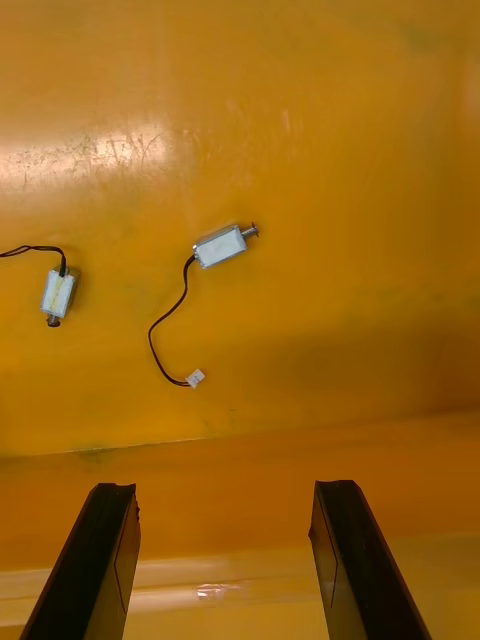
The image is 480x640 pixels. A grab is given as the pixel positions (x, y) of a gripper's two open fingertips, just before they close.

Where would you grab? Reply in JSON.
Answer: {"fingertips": [[28, 277], [101, 300]]}

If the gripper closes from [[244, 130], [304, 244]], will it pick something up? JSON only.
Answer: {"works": false, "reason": "misses"}

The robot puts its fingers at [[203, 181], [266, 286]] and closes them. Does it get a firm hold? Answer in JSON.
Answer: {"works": true}

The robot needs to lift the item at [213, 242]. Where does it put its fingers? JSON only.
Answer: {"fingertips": [[209, 205], [244, 275]]}

